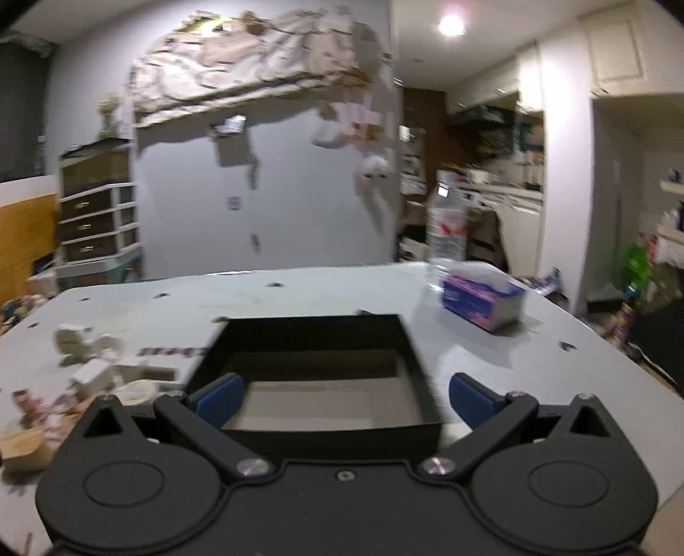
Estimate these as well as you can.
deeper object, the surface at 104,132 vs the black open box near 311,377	surface at 104,132
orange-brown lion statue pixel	can't see any orange-brown lion statue
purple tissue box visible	YES
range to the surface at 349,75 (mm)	994
